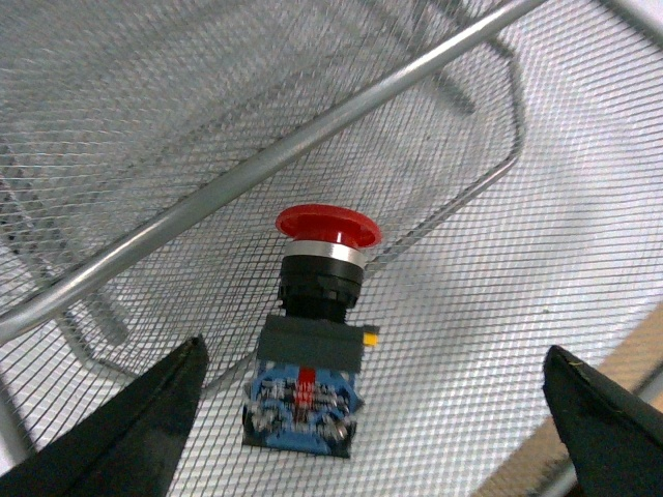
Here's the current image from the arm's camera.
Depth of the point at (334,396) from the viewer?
11.9 centimetres or so.

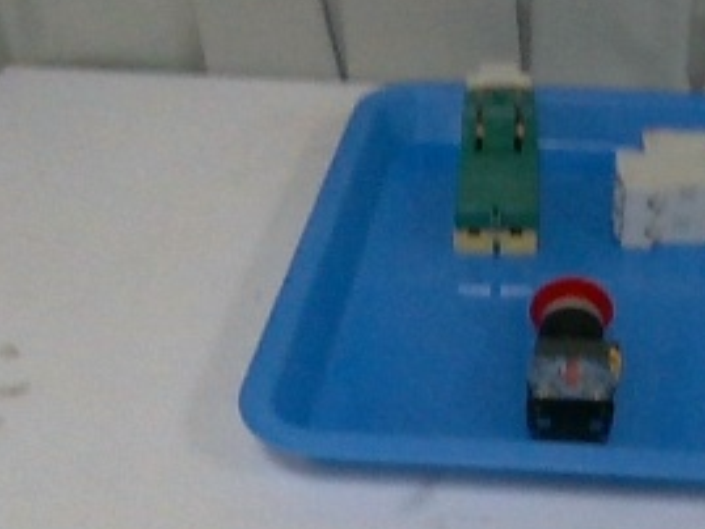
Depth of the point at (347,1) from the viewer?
68.6 centimetres or so.

